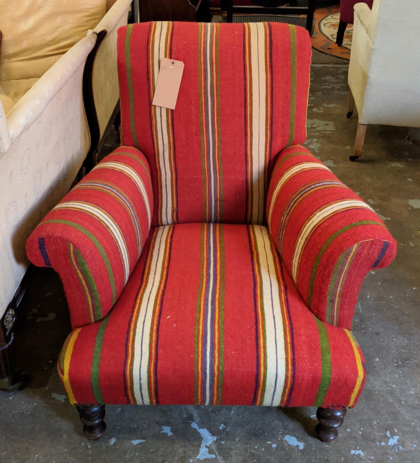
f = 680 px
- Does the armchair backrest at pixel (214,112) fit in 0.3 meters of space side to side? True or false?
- false
